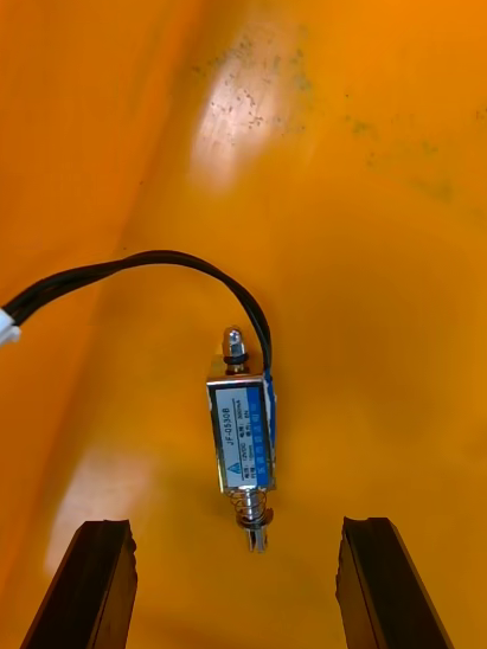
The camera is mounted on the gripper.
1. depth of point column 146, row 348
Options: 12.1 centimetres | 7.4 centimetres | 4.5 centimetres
12.1 centimetres
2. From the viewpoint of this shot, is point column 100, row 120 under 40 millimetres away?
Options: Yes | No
No
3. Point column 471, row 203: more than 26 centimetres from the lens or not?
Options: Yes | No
No
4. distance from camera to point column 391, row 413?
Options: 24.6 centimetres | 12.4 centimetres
12.4 centimetres
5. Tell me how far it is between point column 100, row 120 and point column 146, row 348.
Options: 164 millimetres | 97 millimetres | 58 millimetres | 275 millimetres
58 millimetres
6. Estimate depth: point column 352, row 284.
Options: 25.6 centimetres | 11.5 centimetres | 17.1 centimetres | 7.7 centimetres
11.5 centimetres
